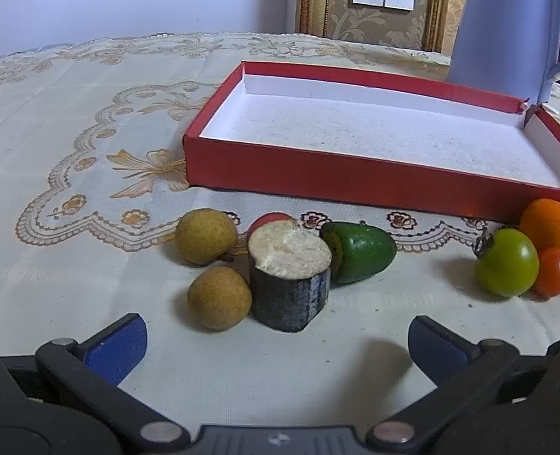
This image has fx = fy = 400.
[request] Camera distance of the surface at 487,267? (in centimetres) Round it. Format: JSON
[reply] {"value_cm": 18}
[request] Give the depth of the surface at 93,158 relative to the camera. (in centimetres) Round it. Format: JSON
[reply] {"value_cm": 27}
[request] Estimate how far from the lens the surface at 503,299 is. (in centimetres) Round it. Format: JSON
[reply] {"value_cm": 18}
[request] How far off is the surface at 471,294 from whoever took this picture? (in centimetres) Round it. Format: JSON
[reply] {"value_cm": 18}
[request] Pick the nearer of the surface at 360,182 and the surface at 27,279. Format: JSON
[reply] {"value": "surface at 27,279"}
